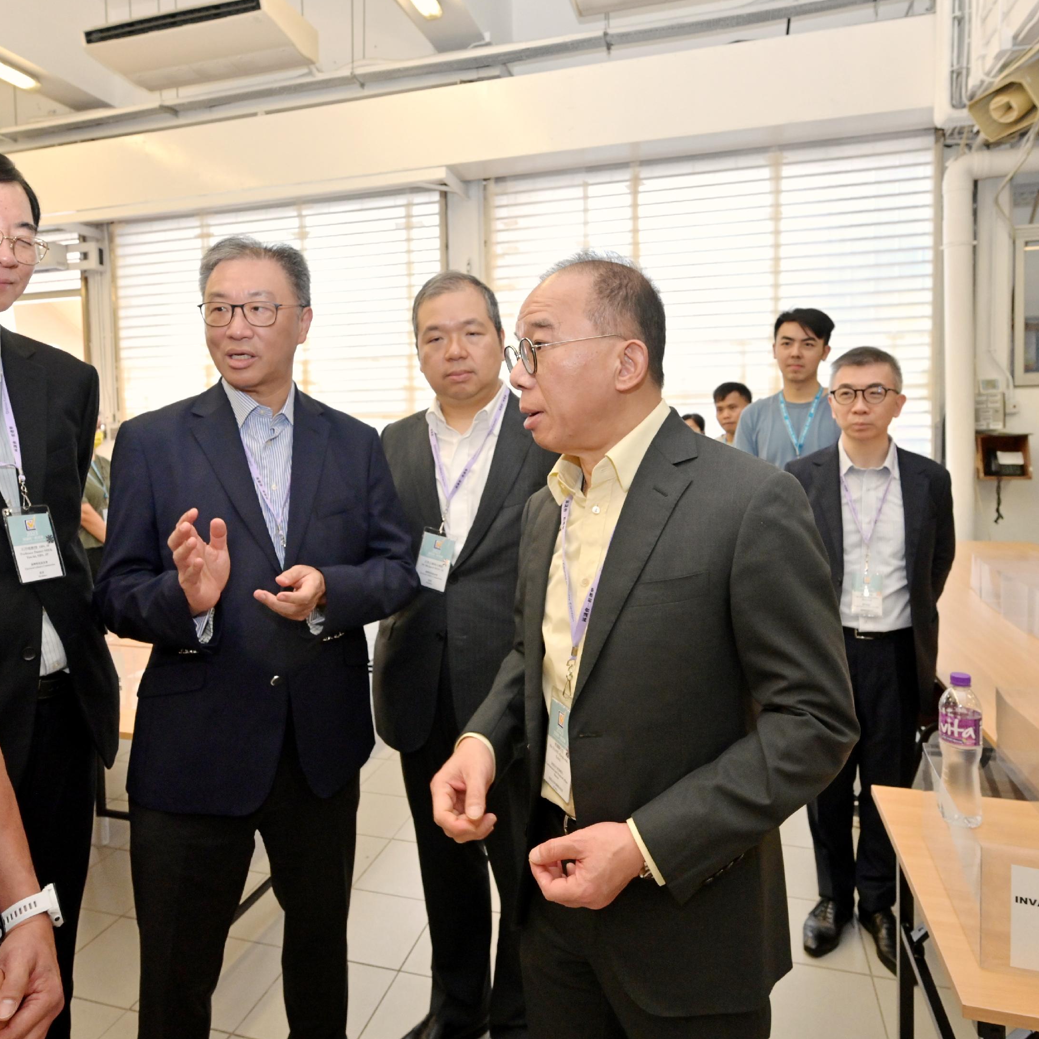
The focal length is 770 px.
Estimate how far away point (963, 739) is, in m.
1.789
